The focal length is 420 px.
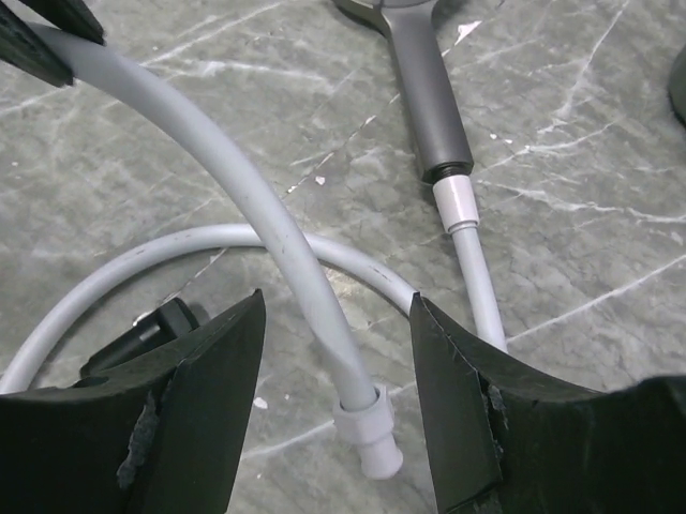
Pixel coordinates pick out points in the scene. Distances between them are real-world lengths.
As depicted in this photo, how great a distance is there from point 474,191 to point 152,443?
0.247m

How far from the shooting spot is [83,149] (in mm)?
287

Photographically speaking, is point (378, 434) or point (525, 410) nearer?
point (525, 410)

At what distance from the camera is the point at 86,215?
10.78 inches

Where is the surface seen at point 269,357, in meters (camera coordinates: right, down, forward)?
(-0.048, 0.060, 0.248)

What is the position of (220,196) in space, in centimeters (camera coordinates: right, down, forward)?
(-8.6, -3.8, 27.6)

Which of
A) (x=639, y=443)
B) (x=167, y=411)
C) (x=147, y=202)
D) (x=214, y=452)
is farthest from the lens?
(x=147, y=202)

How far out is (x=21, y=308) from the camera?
0.257 m

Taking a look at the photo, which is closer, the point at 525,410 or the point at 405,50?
the point at 525,410

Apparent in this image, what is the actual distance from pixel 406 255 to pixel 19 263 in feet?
0.806

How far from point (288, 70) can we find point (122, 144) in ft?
0.416

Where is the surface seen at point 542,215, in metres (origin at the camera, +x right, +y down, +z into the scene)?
(0.124, -0.025, 0.271)

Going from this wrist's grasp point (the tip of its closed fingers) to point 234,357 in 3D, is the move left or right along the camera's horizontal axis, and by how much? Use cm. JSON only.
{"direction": "left", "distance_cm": 2.5}

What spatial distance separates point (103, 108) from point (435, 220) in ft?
0.804

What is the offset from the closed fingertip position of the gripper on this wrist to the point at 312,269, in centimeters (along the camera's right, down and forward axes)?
(-0.8, -1.3, -0.2)

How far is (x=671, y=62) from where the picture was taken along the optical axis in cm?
30.1

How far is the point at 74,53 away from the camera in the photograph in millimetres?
139

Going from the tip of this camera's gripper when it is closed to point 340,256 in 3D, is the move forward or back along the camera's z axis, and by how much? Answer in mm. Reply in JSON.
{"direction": "forward", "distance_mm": 106}

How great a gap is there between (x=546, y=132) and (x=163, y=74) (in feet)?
0.899

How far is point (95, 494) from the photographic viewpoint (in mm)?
58

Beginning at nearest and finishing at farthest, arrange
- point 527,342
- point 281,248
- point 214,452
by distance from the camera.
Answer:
point 214,452 < point 281,248 < point 527,342

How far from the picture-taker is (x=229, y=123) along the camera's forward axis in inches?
11.46

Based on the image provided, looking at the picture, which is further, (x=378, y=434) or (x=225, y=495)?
(x=378, y=434)

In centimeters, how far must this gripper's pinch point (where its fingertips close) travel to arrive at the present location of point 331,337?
1.1

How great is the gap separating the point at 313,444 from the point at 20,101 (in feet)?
1.022

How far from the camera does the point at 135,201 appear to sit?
0.906 ft

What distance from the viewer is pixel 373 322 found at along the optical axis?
9.96 inches
